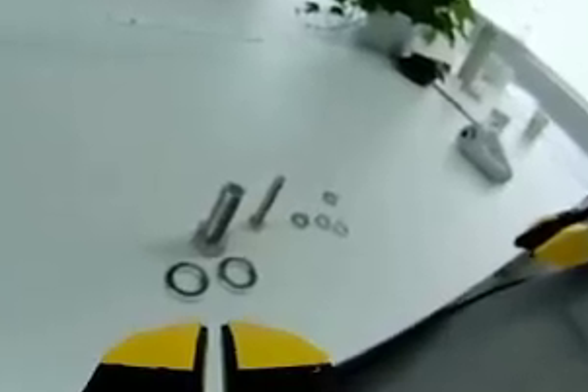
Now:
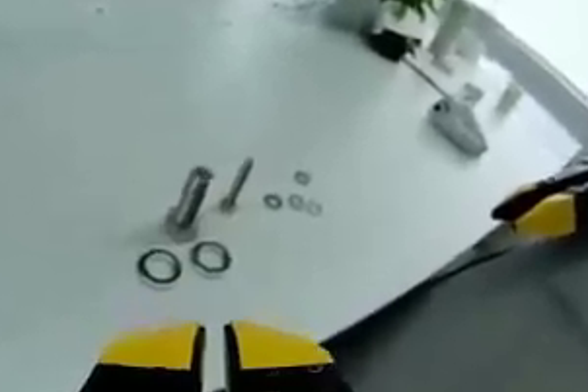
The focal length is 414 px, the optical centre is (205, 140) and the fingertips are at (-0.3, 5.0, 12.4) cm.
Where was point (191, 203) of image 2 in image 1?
[221, 219]
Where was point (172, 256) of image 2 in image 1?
[200, 270]
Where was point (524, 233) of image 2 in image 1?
[543, 262]
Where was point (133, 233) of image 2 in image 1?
[161, 245]
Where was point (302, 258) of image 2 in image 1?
[327, 278]
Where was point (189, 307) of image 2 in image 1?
[207, 316]
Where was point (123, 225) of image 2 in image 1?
[150, 238]
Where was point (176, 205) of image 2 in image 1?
[206, 220]
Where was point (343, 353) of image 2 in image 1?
[358, 376]
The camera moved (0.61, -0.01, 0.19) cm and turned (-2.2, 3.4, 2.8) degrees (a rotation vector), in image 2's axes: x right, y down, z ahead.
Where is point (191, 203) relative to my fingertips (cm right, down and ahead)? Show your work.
In image 1: (221, 219)
Lens distortion: small
With the camera's turn undone = (221, 219) rotated by (2.2, -3.4, -2.8) degrees = (200, 202)
Disparity in x = 200 - 191 = 9 px, too small to triangulate
Depth: about 33.0 cm
Right of the camera = (x - centre x) * depth / focal length = (191 - 205) * 33.0 / 414 = -1.1 cm
Down from the camera = (y - centre y) * depth / focal length = (203 - 140) * 33.0 / 414 = 5.0 cm
Offset = (right, down, depth) - fingertips = (-1.1, 5.0, 33.0) - (-0.3, 5.0, 12.4) = (-0.8, 0.0, 20.6) cm
Between the fingers? no
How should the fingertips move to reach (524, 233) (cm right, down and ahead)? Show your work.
In image 1: (543, 262)
Lens distortion: too large to triangulate
Depth: about 22.7 cm
Right of the camera: about 23.0 cm
Down from the camera: about 6.7 cm
Offset = (right, down, depth) - fingertips = (23.0, 6.7, 22.7) - (-0.3, 5.0, 12.4) = (23.3, 1.7, 10.3) cm
Between the fingers? no
